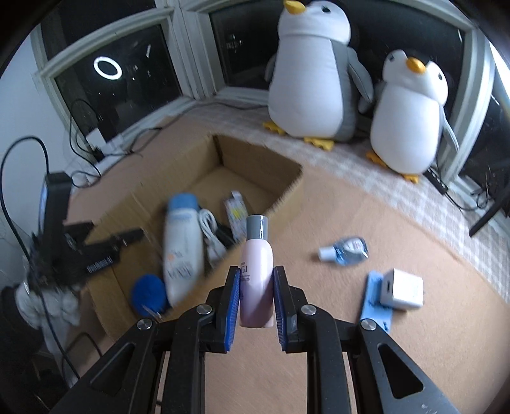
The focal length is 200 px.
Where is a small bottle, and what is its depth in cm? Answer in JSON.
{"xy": [255, 312], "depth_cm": 9.9}
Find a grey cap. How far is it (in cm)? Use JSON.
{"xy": [255, 223], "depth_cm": 12.2}
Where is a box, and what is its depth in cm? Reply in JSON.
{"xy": [220, 164], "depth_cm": 31.2}
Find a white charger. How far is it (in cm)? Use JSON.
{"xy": [401, 288], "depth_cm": 14.6}
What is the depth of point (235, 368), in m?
0.153
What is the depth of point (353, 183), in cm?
26.6
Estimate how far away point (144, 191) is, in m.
0.238
